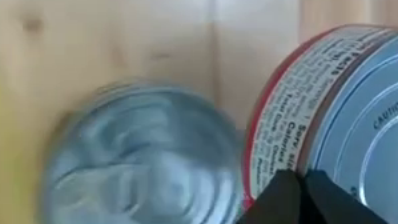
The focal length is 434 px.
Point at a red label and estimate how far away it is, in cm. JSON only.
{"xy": [300, 103], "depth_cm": 11.7}
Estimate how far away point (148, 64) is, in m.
0.192
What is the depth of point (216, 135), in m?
0.179
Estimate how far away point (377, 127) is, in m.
0.122
